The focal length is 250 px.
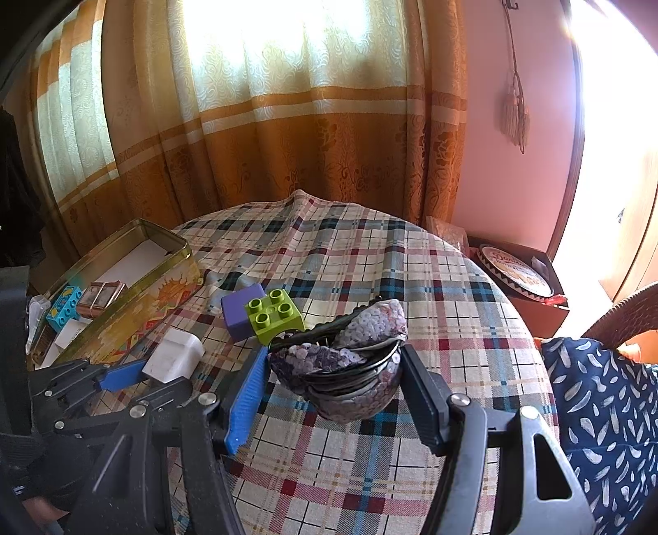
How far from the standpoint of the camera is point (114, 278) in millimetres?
261

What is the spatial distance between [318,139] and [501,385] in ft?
1.83

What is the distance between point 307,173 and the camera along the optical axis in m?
0.59

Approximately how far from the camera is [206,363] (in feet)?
0.58

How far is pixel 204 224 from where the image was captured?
1.149 feet

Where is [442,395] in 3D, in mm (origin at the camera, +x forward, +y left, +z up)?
(75, -38, -38)

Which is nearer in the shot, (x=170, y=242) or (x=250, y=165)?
(x=170, y=242)

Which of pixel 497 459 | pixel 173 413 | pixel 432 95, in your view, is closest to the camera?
pixel 173 413

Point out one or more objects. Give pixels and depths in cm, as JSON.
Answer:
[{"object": "sequined coin purse", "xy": [350, 366], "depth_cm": 10.0}]

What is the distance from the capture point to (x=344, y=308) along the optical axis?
207mm

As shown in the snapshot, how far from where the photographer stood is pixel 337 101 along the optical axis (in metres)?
0.45

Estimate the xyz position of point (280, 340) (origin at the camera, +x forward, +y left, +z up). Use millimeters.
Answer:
(115, 24, -27)

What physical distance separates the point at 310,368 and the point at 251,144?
0.63m

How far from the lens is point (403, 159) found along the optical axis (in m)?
0.50

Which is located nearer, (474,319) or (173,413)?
(173,413)

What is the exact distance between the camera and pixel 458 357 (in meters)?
0.15

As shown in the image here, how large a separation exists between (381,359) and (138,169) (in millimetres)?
805

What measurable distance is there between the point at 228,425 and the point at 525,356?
0.18m
